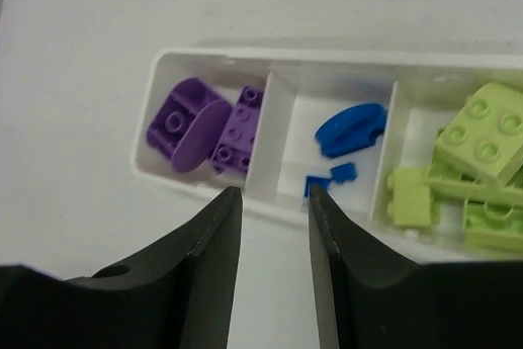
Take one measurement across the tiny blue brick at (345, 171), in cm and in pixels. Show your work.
True size ≈ 1.6 cm
Edge pixels: (332, 176), (355, 169)
Size in pixels = √((355 − 332)² + (176 − 169)²) = 24 px
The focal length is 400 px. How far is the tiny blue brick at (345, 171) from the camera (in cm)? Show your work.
Depth = focal length × true size / size in pixels = 400 × 1.6 / 24 = 26.7 cm
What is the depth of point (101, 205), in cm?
40.0
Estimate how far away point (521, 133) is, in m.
0.168
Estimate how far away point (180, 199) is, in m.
0.348
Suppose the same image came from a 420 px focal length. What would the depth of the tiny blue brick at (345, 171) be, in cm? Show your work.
Depth = focal length × true size / size in pixels = 420 × 1.6 / 24 = 28.0 cm
